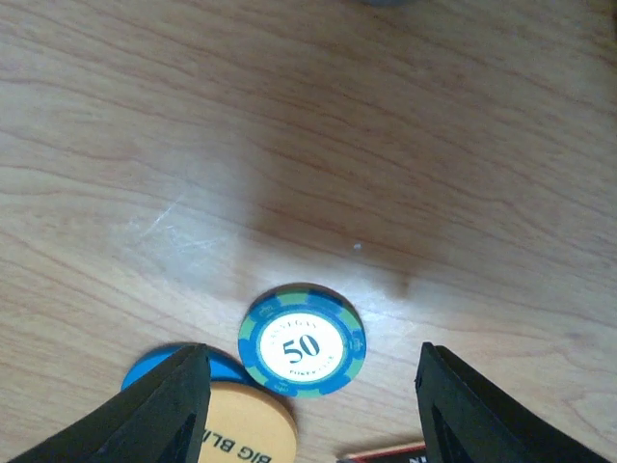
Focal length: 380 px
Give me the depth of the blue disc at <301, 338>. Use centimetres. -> 12
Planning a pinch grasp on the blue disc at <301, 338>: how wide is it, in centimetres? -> 4
